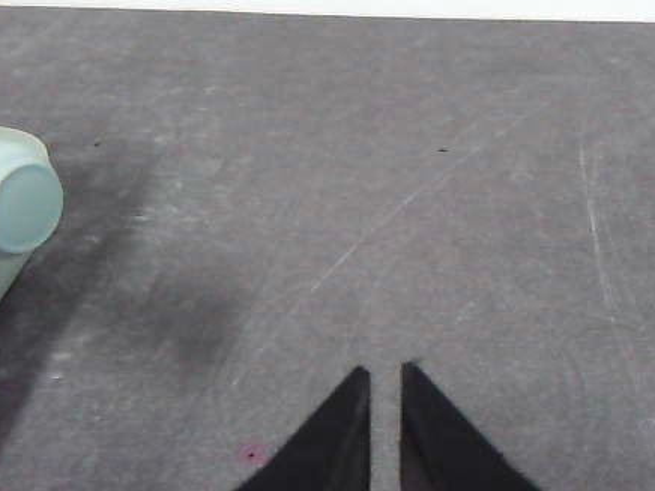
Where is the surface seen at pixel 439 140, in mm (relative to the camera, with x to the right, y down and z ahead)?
(78, -73, 463)

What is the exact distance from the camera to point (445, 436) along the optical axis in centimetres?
9.3

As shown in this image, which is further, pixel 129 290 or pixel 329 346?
pixel 129 290

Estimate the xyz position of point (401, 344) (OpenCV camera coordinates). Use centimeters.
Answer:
(3.3, 4.4, 30.0)

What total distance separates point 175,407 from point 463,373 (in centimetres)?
11.8

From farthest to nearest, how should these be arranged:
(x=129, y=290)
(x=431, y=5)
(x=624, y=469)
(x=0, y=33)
(x=431, y=5)
(x=0, y=33)
(x=129, y=290)
(x=624, y=469)

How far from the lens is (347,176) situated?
0.42 m

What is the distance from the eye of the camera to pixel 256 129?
47.4 centimetres

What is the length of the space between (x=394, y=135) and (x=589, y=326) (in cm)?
21.0

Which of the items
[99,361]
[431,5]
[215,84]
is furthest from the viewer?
[431,5]

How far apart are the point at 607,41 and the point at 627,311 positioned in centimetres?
42.2

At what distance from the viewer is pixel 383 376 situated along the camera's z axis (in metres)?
0.28

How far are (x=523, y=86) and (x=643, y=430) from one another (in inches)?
13.80

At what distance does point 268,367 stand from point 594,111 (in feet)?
1.15

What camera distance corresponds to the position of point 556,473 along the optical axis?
246 millimetres

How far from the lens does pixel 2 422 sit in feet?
0.88

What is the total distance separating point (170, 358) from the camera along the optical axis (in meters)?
0.29

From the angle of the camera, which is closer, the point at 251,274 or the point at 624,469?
the point at 624,469

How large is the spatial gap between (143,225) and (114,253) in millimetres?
27

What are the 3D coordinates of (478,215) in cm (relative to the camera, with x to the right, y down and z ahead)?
(8.7, -1.7, 38.6)

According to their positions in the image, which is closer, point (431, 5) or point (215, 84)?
point (215, 84)

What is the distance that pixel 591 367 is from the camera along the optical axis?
28.8cm

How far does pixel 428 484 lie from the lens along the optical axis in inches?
3.52
